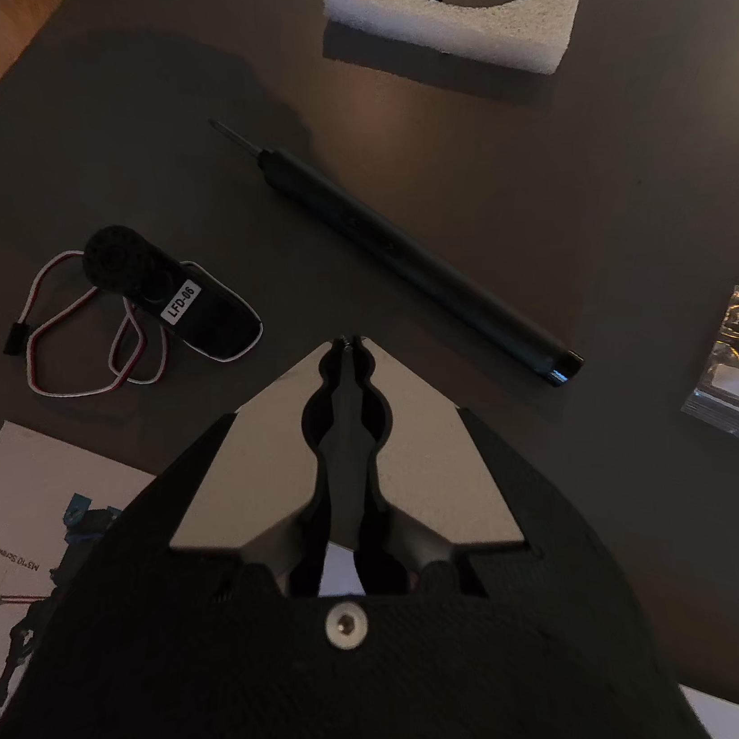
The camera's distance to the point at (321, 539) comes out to 138 millimetres.
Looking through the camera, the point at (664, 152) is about 177 millimetres away.
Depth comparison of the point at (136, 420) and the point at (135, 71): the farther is the point at (135, 71).
